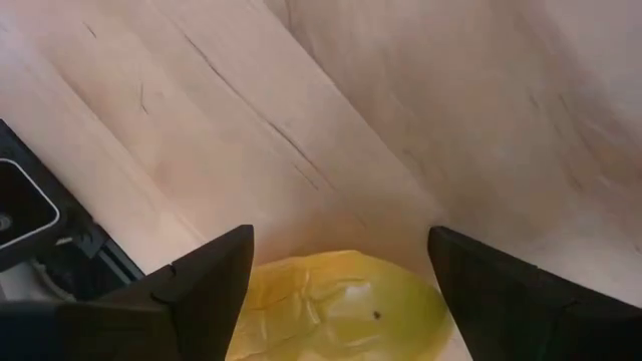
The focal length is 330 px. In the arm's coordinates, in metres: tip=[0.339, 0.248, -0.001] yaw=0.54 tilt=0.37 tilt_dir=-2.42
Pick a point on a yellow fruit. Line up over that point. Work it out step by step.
Yellow fruit: at (341, 302)
Spot straight below the gripper: (357, 222)
Error right in the picture ~ 0.002 m
Error up in the picture ~ -0.014 m
Picture right, in the arm's axes = (cos(yaw), sin(yaw)) = (cos(0.54), sin(0.54)) = (0.858, 0.514)
Picture up, in the arm's axes = (-sin(yaw), cos(yaw)) = (-0.514, 0.858)
Move = error right * picture right + error up * picture up = 0.002 * (0.858, 0.514) + (-0.014) * (-0.514, 0.858) = (0.009, -0.011) m
Goal = tip + move = (0.339, 0.248) + (0.009, -0.011) = (0.348, 0.237) m
Distance to move = sqrt(0.009**2 + (-0.011)**2) = 0.014 m
Lined up to begin with (within 0.02 m)? 0.014 < 0.02, so yes
